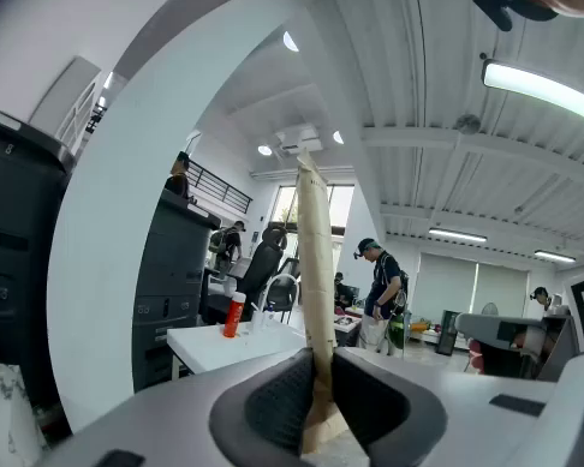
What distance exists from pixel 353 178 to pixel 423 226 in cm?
279.4

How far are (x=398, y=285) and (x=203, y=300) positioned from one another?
1534mm

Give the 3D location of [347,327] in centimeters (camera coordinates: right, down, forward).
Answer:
(47.1, 80.7, 138.0)

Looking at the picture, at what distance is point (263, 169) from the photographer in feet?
23.02

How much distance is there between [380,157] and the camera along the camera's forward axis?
2.17m

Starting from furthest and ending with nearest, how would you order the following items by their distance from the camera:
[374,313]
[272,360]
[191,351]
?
[374,313] > [191,351] > [272,360]

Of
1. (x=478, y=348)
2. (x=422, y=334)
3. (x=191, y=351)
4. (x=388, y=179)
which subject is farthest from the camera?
(x=422, y=334)

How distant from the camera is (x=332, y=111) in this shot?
1506 mm

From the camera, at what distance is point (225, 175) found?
615.3 centimetres

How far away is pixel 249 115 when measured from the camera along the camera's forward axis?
17.432 ft

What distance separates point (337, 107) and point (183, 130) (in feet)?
4.85

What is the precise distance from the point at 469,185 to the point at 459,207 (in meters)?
0.70

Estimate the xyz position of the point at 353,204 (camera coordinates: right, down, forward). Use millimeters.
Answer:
(1814, -896, 5232)

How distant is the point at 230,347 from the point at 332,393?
0.76m

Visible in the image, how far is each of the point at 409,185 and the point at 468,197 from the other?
3.169 ft

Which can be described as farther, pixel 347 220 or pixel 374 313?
pixel 347 220

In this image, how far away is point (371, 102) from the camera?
1504 millimetres

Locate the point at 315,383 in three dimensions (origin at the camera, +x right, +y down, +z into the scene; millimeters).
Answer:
(11, 89, 86)

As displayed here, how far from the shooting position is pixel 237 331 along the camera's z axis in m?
0.82

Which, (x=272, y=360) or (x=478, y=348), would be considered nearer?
(x=272, y=360)

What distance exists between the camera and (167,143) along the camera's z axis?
41.3 centimetres

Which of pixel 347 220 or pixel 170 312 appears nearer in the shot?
pixel 170 312

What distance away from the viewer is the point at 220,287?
189.9 centimetres
